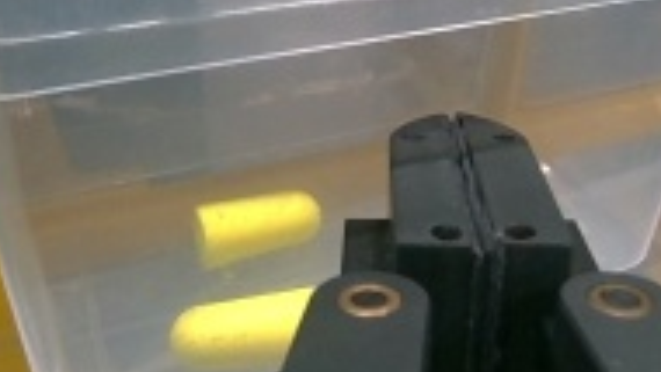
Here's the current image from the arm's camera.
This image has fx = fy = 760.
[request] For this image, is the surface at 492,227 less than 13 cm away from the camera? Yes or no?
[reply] Yes
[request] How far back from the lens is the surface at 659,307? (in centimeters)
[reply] It's 7.2 cm away.
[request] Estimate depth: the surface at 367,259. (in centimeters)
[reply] Looks like 9.2 cm.
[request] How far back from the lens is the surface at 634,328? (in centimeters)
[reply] It's 6.9 cm away.
